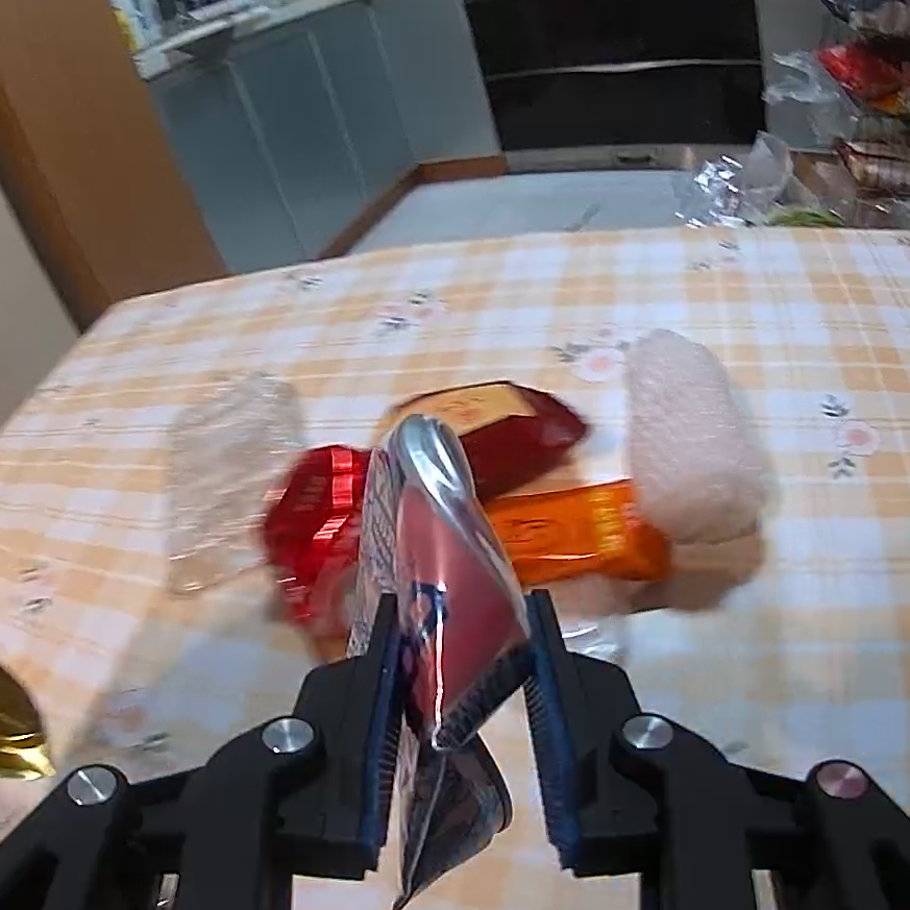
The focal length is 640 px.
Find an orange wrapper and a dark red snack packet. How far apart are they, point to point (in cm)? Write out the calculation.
Orange wrapper: pixel (563, 534), depth ≈ 32.3 cm
Dark red snack packet: pixel (516, 435), depth ≈ 34.9 cm
Difference across the image ≈ 5.6 cm
Depth difference = 34.9 - 32.3 = 2.6 cm
Straight-line distance = √(difference across the image² + depth difference²) = √(5.6² + 2.6²) = 6.2 cm
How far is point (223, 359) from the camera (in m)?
0.576
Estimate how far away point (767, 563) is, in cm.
29.1
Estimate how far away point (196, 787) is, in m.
0.068
